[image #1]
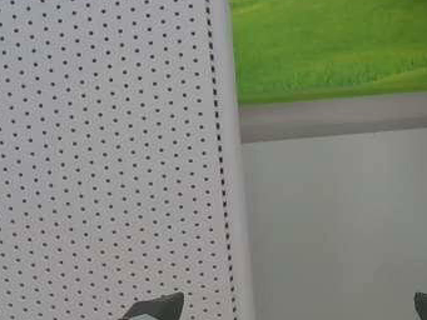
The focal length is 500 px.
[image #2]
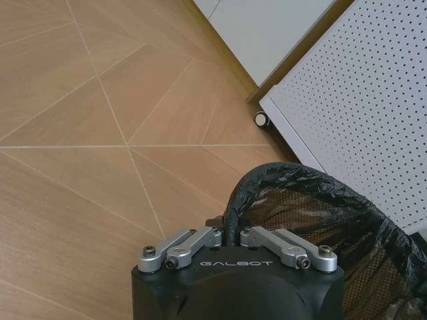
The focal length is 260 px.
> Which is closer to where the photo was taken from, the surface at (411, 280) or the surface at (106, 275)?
the surface at (411, 280)
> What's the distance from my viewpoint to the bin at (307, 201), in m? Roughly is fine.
0.28 meters
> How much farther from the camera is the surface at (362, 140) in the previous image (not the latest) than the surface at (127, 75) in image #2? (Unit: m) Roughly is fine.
0.46 meters
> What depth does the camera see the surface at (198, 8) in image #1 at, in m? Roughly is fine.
0.60 meters
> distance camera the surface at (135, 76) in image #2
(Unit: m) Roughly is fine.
0.67 meters
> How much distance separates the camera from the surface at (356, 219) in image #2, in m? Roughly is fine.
0.27 meters
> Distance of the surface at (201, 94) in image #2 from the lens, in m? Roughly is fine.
0.80 meters
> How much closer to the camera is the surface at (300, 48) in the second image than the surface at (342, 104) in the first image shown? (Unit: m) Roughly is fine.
0.29 meters
